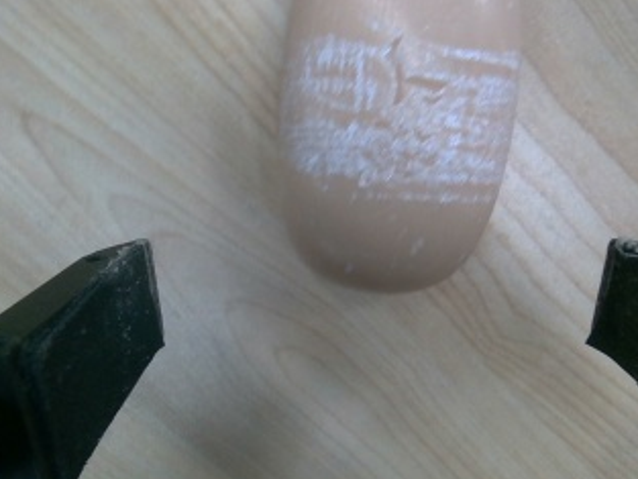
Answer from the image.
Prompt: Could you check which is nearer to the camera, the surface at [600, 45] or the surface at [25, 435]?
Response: The surface at [25, 435].

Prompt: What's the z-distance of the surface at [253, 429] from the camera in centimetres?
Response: Roughly 15.0 cm.

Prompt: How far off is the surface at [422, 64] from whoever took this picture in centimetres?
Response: Roughly 9.4 cm.

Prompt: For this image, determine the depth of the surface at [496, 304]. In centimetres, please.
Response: Roughly 13.7 cm.

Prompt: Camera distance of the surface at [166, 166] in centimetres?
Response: Roughly 13.1 cm.

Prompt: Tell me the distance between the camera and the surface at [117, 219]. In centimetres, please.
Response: Roughly 13.6 cm.

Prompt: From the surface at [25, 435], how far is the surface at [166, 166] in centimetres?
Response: Roughly 8.5 cm.

